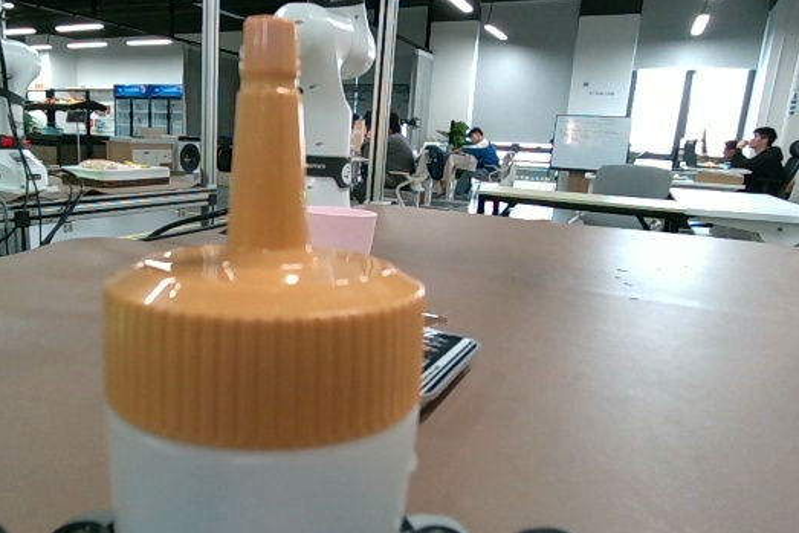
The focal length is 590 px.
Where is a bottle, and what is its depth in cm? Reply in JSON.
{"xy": [263, 353], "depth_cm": 7.6}
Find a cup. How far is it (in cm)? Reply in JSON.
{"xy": [346, 228], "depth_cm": 47.1}
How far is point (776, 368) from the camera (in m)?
0.533
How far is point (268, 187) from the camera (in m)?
0.094
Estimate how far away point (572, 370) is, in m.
0.505
